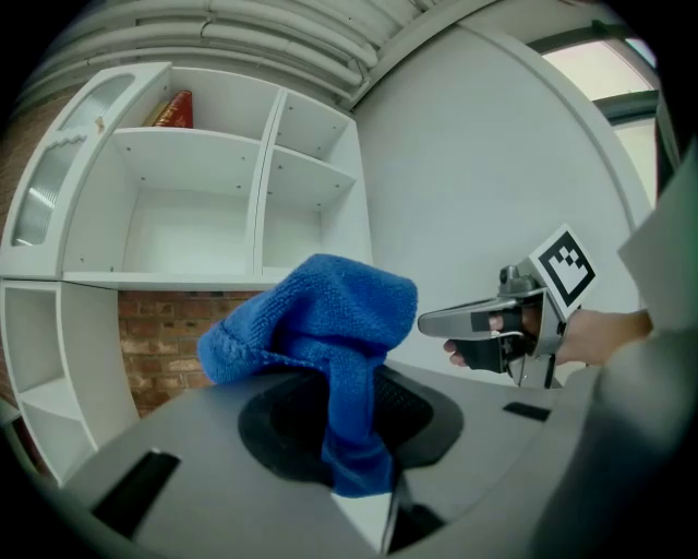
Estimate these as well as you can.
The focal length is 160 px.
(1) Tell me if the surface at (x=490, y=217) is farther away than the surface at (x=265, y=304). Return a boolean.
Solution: true
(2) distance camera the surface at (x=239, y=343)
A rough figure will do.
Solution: About 2 inches.
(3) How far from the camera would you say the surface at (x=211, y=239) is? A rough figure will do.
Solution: Close to 16 inches.
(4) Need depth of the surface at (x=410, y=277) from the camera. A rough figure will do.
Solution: It's 28 inches away.
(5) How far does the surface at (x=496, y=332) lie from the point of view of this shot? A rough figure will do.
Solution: 5 inches from the camera.
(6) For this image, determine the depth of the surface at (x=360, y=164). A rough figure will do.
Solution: That's 19 inches.
